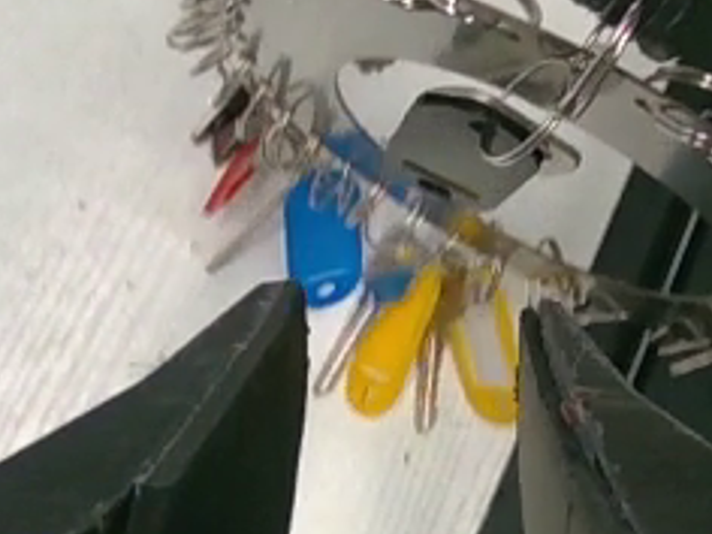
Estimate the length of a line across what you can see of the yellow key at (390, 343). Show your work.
True span: about 4.5 cm
Edges: (361, 410), (423, 269)
Span in the image = sqrt((423 - 361)^2 + (410 - 269)^2) = 154 px
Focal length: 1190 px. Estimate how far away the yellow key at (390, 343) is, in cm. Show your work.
Depth = focal length * true span / span in the image = 1190 * 4.5 / 154 = 34.8 cm
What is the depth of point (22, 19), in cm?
34.3
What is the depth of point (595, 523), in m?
0.081
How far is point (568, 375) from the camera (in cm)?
11.3
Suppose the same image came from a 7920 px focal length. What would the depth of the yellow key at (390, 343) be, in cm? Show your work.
Depth = focal length * true span / span in the image = 7920 * 4.5 / 154 = 231.4 cm
